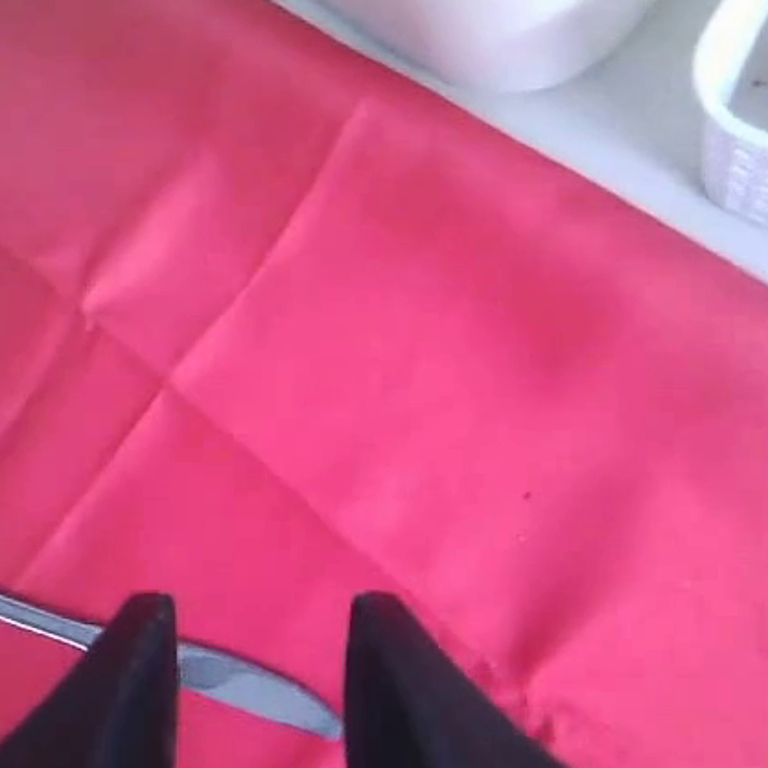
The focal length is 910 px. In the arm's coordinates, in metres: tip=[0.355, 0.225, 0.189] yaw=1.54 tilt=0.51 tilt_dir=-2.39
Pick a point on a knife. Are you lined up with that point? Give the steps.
Knife: at (227, 673)
Spot straight below the gripper: (471, 509)
Gap right in the picture ≈ -0.086 m
Gap up in the picture ≈ -0.066 m
Picture right, in the arm's axes = (cos(yaw), sin(yaw)) = (cos(1.54), sin(1.54)) = (0.031, 1.000)
Picture up, in the arm's axes = (-sin(yaw), cos(yaw)) = (-1.000, 0.031)
Move = gap right × picture right + gap up × picture up = -0.086 × (0.031, 1.000) + (-0.066) × (-1.000, 0.031) = (0.063, -0.088) m
Goal = tip + move = (0.355, 0.225) + (0.063, -0.088) = (0.418, 0.137) m
Distance to move = √(0.063² + (-0.088)²) = 0.108 m
Lined up (within 0.02 m)? 0.108 ≥ 0.02, so no
